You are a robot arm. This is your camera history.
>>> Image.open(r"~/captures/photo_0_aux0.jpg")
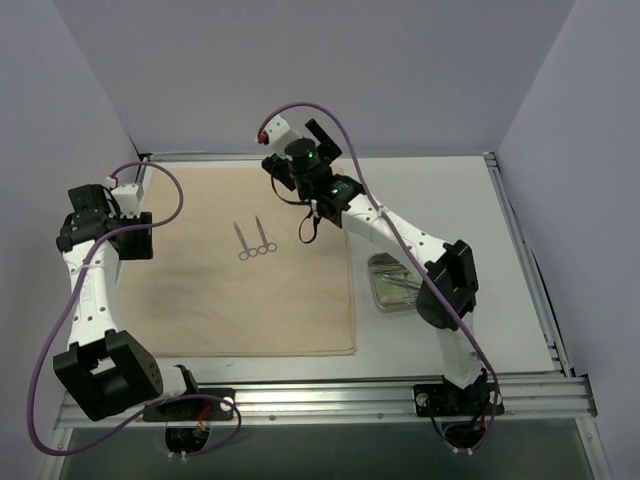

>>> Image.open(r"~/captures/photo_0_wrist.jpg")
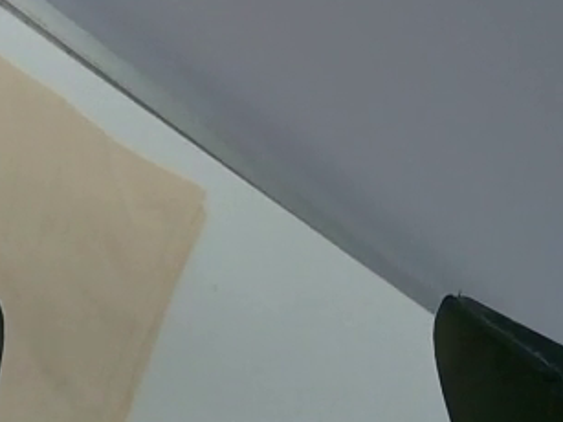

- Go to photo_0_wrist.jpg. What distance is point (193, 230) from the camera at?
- That's 19.9 in.
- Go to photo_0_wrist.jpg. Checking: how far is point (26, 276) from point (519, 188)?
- Around 13.5 in, point to point.
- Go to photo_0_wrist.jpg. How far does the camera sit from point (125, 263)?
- It's roughly 18.1 in from the lens.
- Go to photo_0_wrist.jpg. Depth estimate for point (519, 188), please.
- Somewhere near 20.8 in.
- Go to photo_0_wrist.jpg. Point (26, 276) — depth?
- 16.3 in from the camera.
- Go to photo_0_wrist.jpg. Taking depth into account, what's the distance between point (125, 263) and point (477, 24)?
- Around 10.2 in, point to point.
